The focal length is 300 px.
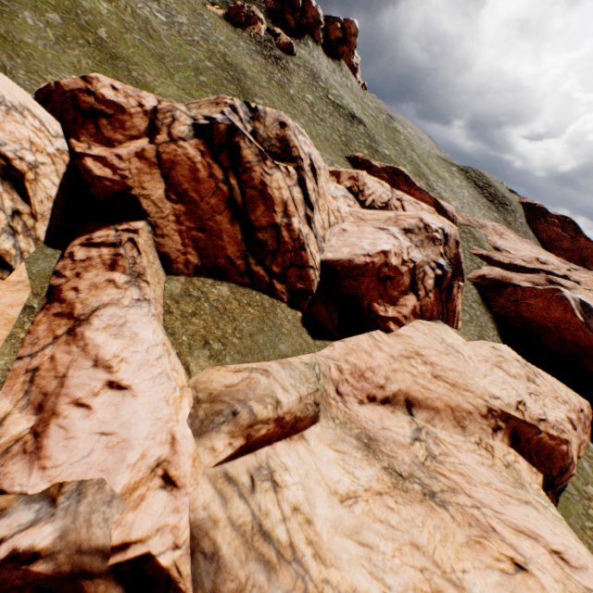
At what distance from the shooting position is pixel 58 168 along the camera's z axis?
13.3 m

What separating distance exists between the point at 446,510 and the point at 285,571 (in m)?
6.42

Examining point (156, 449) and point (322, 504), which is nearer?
point (156, 449)

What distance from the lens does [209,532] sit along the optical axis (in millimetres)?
7820

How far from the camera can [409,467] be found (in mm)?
12367

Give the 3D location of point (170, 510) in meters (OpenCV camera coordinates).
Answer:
(-3.25, 5.50, 7.63)

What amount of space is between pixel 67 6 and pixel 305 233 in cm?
2716

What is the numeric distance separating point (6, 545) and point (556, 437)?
23301 mm

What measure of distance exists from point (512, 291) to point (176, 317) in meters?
33.7

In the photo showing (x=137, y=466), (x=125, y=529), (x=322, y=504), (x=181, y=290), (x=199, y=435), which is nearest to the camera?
(x=125, y=529)

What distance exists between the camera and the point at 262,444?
10.8 meters

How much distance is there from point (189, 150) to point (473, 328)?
27578 mm

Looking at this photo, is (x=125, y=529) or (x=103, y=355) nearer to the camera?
(x=125, y=529)

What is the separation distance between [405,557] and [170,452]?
26.0 ft

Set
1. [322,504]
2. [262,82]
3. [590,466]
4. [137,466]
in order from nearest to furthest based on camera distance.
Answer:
[137,466]
[322,504]
[590,466]
[262,82]

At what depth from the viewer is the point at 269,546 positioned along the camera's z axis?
8.20 metres

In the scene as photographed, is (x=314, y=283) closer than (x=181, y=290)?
No

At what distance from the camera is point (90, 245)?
13141 mm

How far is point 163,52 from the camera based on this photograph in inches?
1169

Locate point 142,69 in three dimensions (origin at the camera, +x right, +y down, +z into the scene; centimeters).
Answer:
(-1321, -1948, 2539)

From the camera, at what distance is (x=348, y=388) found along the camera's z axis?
1545 centimetres

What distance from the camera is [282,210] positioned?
1752 cm

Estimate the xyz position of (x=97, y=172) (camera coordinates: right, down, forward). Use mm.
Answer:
(-9123, -5678, 13609)
